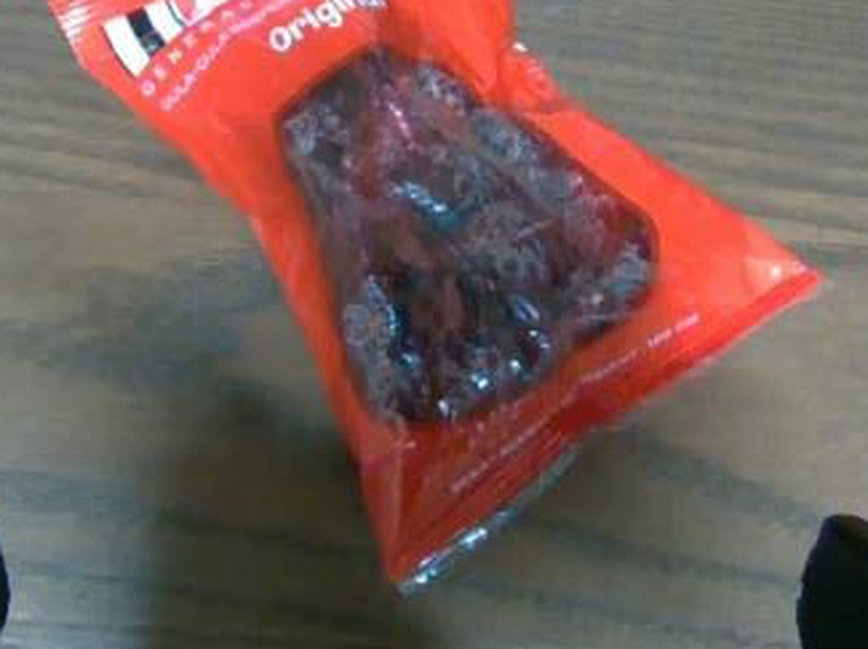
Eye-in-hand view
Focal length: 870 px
- to reach the red snack bag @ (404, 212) the gripper should move how much each direction in its frame
(in inches) Use signs: + is right and up and forward.
= +0.1, +0.0, +3.7
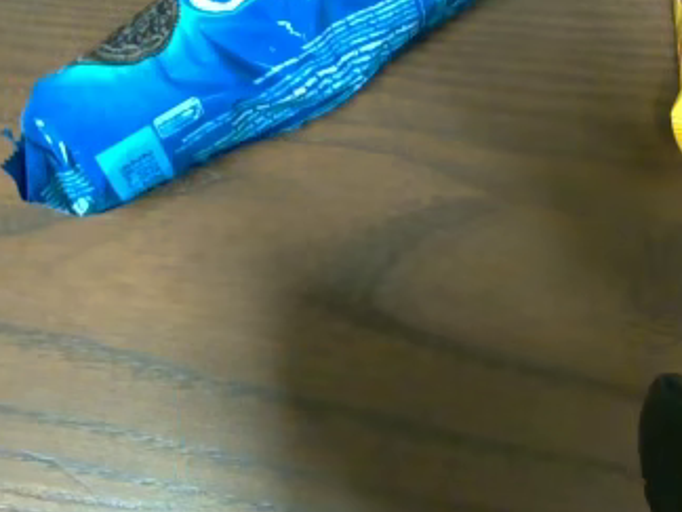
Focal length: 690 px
- to reach the blue Oreo pack @ (289, 15) the gripper should move how much each direction in its frame
(in inches) Count right and up and forward as positive.
= -0.2, +1.3, +4.9
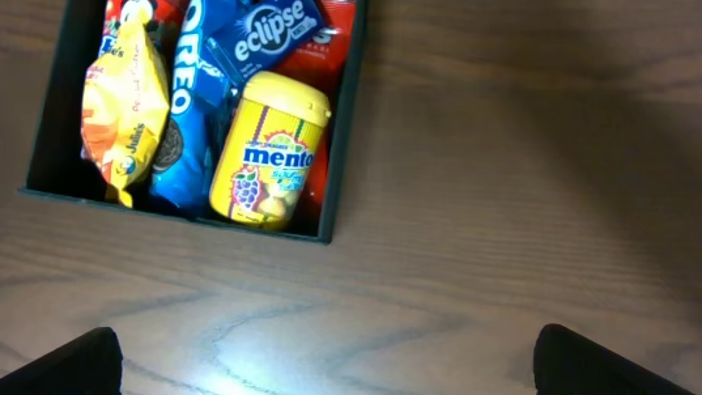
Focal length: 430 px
- to reach the blue Eclipse pack @ (267, 24) the gripper should move how much each direction in its frame
(in inches) Positive means right and up and forward.
= -1.7, +2.5, +10.5
